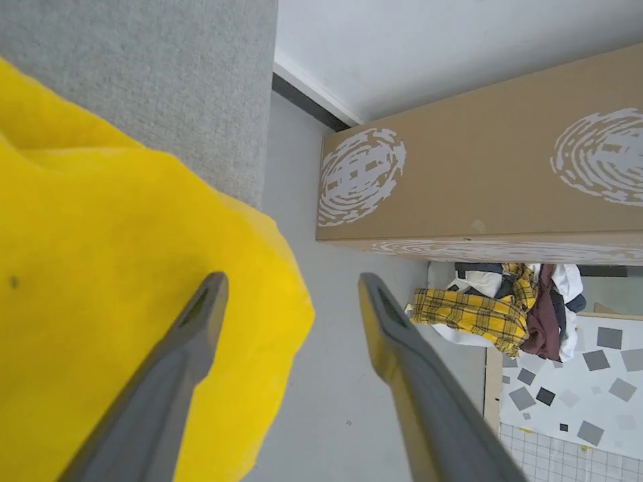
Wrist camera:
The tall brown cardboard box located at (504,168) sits 490mm from the camera.
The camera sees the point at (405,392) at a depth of 73mm.
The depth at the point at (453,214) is 529mm.
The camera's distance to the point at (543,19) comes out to 442mm.
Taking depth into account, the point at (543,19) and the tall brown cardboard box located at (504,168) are 196mm apart.
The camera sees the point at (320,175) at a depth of 725mm.
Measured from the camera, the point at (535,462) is 1755mm away.
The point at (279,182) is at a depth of 636mm.
